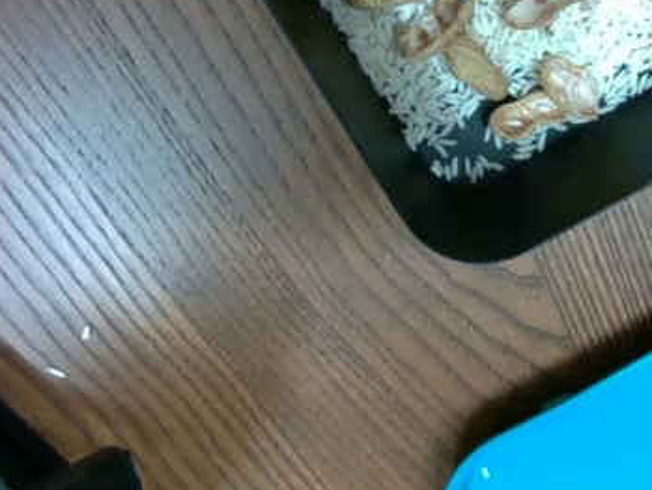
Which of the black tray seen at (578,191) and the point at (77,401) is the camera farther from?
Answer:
Given the black tray seen at (578,191) and the point at (77,401), the farther one from the lens is the point at (77,401).
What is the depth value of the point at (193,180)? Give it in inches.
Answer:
The camera is separated from the point at (193,180) by 8.1 in.
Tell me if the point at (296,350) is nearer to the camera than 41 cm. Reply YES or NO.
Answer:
YES
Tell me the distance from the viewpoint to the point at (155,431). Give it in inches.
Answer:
From the lens, the point at (155,431) is about 9.9 in away.
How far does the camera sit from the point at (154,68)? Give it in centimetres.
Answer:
Measured from the camera, the point at (154,68) is 19.2 cm away.
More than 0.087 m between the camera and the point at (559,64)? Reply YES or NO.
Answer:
YES
